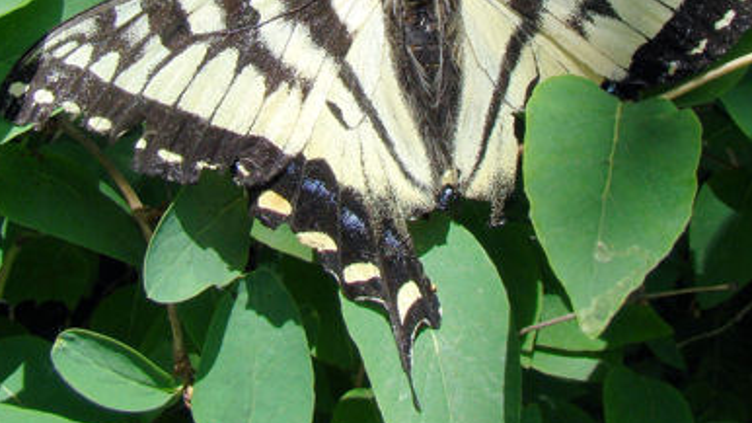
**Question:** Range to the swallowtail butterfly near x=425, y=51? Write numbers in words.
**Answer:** fifteen centimetres

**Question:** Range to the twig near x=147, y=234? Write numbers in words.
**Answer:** fourteen centimetres

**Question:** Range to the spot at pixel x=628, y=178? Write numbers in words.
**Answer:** thirteen centimetres

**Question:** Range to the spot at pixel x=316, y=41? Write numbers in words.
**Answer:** fifteen centimetres

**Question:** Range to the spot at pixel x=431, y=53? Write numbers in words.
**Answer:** fifteen centimetres

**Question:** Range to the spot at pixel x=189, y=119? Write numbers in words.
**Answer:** fourteen centimetres

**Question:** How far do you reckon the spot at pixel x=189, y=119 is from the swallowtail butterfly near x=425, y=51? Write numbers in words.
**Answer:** three centimetres

